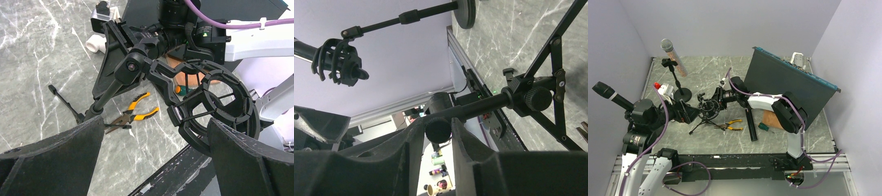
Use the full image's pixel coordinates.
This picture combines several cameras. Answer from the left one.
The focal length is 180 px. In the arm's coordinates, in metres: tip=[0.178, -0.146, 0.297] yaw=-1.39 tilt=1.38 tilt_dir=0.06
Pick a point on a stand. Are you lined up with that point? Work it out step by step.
Stand: pixel (108, 94)
Spot straight below the gripper: (90, 158)
Offset right in the picture ≈ -0.021 m (measured in the arm's xy plane; from this camera angle, the point appears right of the landing spot)
Offset up in the picture ≈ 0.064 m
Picture right, in the arm's axes = (cos(yaw), sin(yaw)) = (cos(-1.39), sin(-1.39)) = (0.180, -0.984)
Picture up, in the arm's axes = (-sin(yaw), cos(yaw)) = (0.984, 0.180)
Move = offset right · picture right + offset up · picture up = -0.021 · (0.180, -0.984) + 0.064 · (0.984, 0.180) = (0.059, 0.032) m
Goal = tip + move = (0.178, -0.146) + (0.059, 0.032) = (0.237, -0.114) m
Distance to move = √(0.059² + 0.032²) = 0.067 m
Lined up (within 0.02 m)? 0.067 ≥ 0.02, so no
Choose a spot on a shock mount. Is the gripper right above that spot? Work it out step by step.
Shock mount: pixel (192, 132)
Spot straight below the gripper: (90, 158)
Offset right in the picture ≈ 0.034 m
Offset up in the picture ≈ -0.008 m (measured in the arm's xy plane; from this camera angle, the point appears above the landing spot)
Picture right, in the arm's axes = (cos(yaw), sin(yaw)) = (cos(-1.39), sin(-1.39)) = (0.180, -0.984)
Picture up, in the arm's axes = (-sin(yaw), cos(yaw)) = (0.984, 0.180)
Move = offset right · picture right + offset up · picture up = 0.034 · (0.180, -0.984) + (-0.008) · (0.984, 0.180) = (-0.002, -0.035) m
Goal = tip + move = (0.178, -0.146) + (-0.002, -0.035) = (0.176, -0.181) m
Distance to move = √((-0.002)² + (-0.035)²) = 0.035 m
Lined up (within 0.02 m)? 0.035 ≥ 0.02, so no
